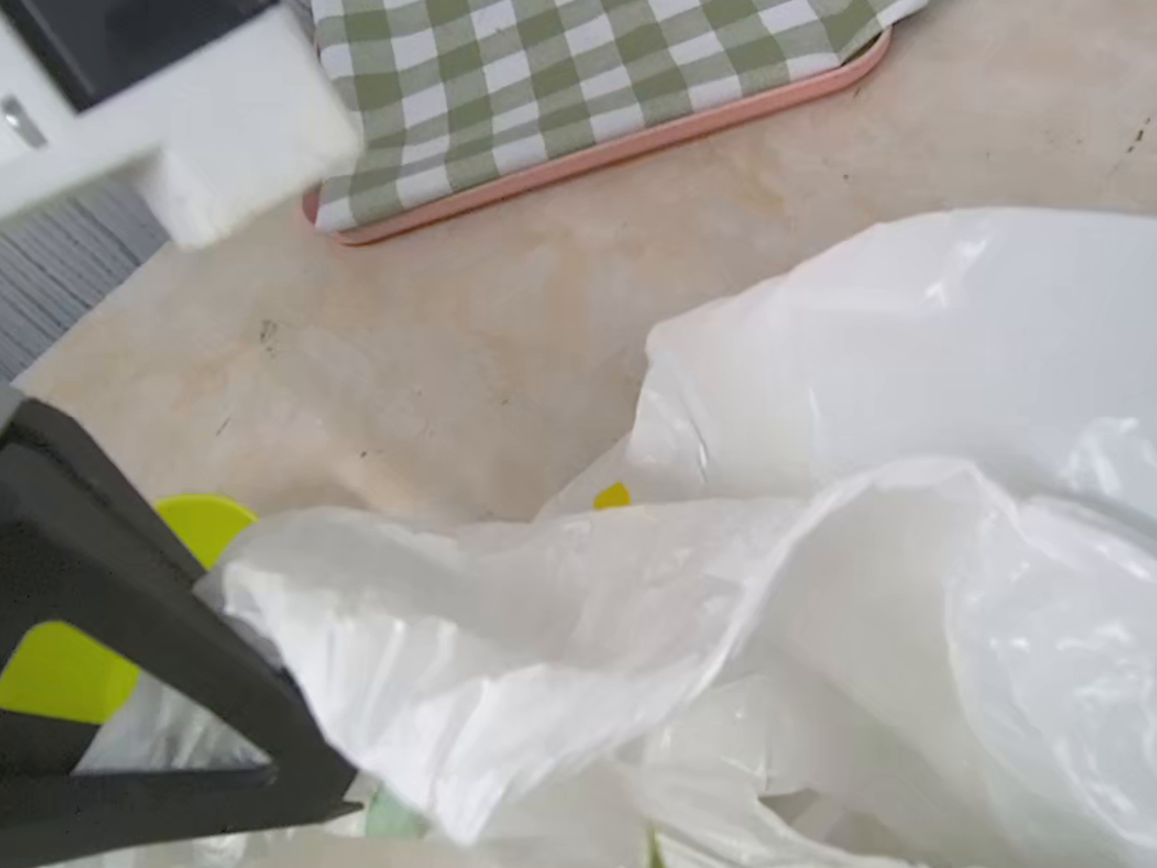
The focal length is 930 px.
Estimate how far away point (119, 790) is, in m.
0.145
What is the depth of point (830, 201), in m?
0.397
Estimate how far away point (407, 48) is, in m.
0.504
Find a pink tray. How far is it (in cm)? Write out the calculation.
Position in the image: (845, 74)
Endpoints: (358, 246), (888, 50)
Size in pixels = √((888 − 358)² + (246 − 50)²) = 565 px
Physical size ≈ 26.6 cm
Distance from the camera = focal length × physical size ÷ size in pixels = 930 × 26.6 ÷ 565 = 43.8 cm
